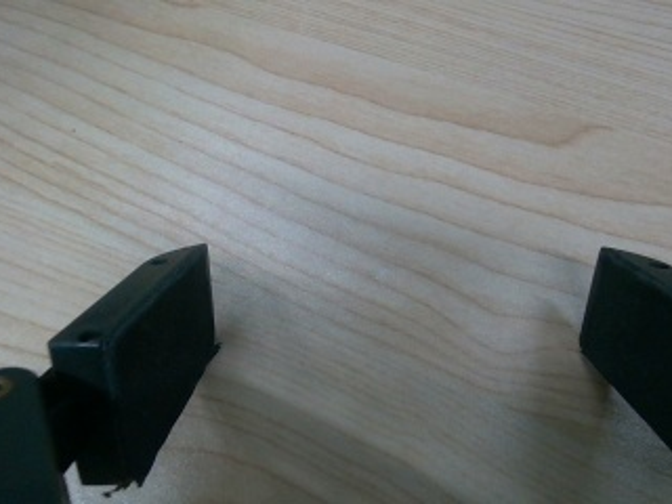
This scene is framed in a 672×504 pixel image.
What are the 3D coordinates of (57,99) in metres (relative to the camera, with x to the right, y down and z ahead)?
(-0.083, -0.046, 0.138)

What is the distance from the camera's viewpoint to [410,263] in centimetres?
10.9

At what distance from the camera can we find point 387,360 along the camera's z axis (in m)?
0.099

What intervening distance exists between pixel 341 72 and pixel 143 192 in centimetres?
6.8

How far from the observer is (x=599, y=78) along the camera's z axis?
0.135 m

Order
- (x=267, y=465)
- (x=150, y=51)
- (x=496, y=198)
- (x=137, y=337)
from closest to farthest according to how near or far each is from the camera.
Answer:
(x=137, y=337) < (x=267, y=465) < (x=496, y=198) < (x=150, y=51)

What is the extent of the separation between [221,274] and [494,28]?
0.386 ft

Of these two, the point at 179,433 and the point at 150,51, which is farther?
the point at 150,51

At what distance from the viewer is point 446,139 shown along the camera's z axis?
0.414 feet

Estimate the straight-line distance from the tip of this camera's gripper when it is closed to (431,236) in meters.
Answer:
0.015

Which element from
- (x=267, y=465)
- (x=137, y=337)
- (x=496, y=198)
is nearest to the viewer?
(x=137, y=337)

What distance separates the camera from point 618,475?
0.086 m

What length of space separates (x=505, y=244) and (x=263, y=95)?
8.1 centimetres

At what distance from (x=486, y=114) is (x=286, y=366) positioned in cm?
8.9

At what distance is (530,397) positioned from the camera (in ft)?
0.307

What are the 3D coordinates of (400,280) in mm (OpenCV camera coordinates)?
(15, 7, 107)

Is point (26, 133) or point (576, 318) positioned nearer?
point (576, 318)

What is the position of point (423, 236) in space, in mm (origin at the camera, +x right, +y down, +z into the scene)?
(22, -4, 112)

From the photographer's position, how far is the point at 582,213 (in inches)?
4.48

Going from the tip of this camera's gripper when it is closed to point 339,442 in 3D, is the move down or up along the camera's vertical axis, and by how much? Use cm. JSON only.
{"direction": "down", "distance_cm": 3.2}

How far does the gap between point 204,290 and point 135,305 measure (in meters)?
0.020

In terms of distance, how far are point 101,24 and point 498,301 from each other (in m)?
0.154

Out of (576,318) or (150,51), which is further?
(150,51)

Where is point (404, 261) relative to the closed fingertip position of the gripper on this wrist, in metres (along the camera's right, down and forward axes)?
(0.004, -0.004, -0.003)

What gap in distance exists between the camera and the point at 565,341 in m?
0.099

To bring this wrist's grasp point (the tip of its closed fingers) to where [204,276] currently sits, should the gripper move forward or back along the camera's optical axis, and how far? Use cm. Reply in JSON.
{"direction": "back", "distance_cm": 2.5}

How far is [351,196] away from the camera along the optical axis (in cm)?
11.9
